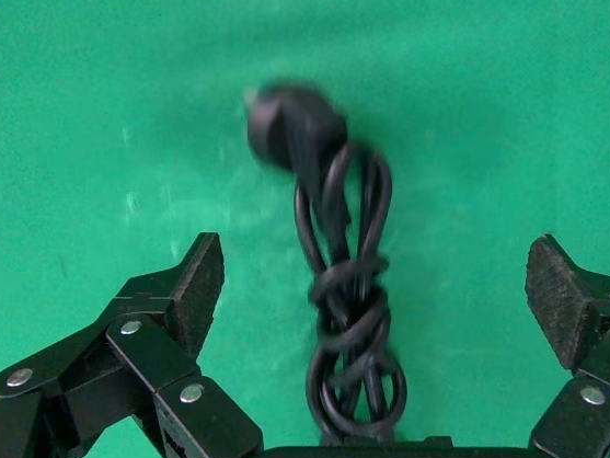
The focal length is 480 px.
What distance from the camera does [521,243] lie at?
21.6 centimetres

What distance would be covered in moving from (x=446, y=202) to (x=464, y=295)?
48mm

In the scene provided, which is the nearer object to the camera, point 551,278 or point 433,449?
point 433,449

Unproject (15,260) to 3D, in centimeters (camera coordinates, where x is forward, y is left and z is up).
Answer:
(24.7, 14.2, -1.5)

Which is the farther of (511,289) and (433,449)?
(511,289)

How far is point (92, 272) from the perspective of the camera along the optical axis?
244 mm

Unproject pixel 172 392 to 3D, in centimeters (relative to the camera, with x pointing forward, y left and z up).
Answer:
(9.0, 2.4, -3.0)

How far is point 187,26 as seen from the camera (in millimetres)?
206

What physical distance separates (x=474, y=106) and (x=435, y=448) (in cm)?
16.5

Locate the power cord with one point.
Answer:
(349, 318)

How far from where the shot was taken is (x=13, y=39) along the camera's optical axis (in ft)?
0.711

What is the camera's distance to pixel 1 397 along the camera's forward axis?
9.3 cm

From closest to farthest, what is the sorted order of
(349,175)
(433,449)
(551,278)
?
(433,449) → (551,278) → (349,175)

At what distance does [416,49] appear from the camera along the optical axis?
0.197 m

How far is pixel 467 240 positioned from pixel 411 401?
9.3 centimetres

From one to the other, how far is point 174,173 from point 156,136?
1.8 centimetres

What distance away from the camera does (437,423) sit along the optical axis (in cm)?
25.1

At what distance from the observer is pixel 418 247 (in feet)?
0.730
